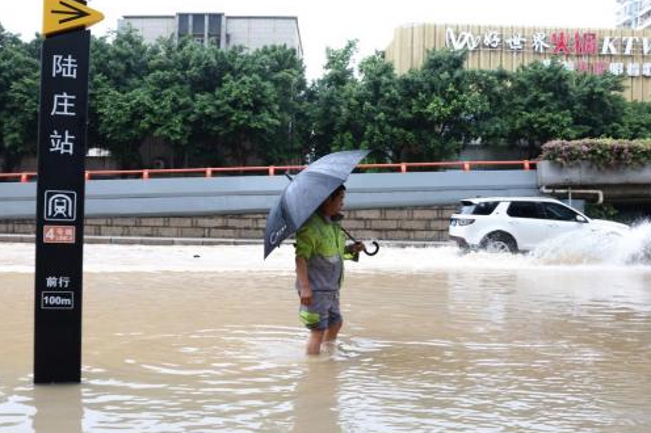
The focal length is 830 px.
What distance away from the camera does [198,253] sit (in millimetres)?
19371

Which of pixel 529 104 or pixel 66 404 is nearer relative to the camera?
pixel 66 404

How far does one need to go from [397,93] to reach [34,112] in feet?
40.4

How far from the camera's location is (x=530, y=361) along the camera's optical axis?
20.9ft

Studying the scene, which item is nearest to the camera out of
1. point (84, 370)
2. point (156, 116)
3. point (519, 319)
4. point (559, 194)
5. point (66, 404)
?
point (66, 404)

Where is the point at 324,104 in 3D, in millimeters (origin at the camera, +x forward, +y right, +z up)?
(29176, -22, 3974)

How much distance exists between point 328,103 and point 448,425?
2516 centimetres

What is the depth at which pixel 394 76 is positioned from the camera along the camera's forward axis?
94.4 ft

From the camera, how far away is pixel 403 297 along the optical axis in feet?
35.7

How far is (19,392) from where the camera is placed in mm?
5156

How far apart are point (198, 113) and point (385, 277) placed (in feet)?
51.4

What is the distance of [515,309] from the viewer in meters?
9.69

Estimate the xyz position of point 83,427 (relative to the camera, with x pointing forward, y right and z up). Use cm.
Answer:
(444, -129, -112)

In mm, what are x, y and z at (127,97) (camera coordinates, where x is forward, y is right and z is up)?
(28304, -6744, 4059)

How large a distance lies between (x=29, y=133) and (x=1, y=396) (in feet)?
84.3

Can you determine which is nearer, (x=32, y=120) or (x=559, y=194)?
(x=559, y=194)

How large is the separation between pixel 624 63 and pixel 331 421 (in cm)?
3569

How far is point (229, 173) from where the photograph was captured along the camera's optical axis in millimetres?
27881

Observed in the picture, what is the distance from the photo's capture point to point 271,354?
6.64 metres

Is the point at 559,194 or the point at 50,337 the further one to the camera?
the point at 559,194

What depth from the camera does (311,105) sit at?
29984 millimetres

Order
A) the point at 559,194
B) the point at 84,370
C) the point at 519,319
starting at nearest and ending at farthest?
the point at 84,370 → the point at 519,319 → the point at 559,194

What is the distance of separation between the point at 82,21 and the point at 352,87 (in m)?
24.0
